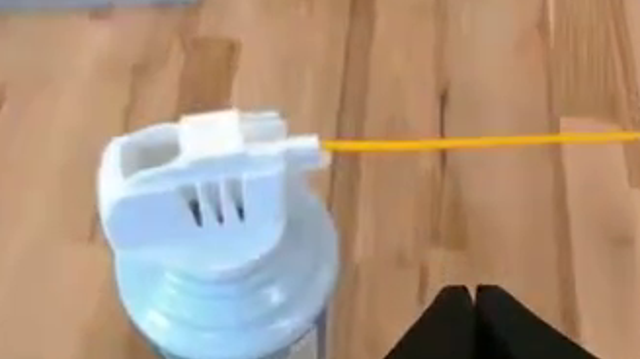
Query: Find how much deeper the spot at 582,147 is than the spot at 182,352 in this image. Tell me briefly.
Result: I'd say 22.2 centimetres.
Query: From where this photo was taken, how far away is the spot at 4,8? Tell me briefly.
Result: I'd say 45.7 centimetres.
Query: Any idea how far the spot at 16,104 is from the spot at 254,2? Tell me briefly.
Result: My estimate is 16.6 centimetres.
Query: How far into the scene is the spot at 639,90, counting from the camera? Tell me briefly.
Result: Roughly 43.0 centimetres.
